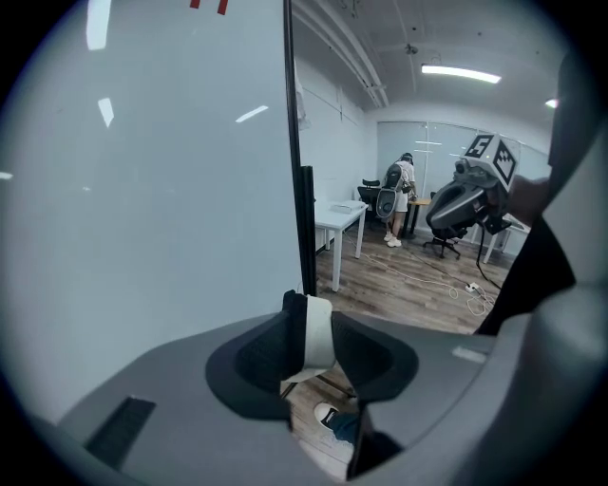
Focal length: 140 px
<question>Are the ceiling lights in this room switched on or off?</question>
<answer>The ceiling lights are switched on.</answer>
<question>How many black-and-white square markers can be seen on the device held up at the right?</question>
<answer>Two black-and-white square markers can be seen on it.</answer>
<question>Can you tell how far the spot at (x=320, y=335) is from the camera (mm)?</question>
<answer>98 mm.</answer>
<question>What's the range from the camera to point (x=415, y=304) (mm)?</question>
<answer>1213 mm.</answer>
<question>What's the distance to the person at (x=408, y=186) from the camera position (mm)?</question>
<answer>1960 mm.</answer>
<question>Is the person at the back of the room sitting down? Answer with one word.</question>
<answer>No</answer>
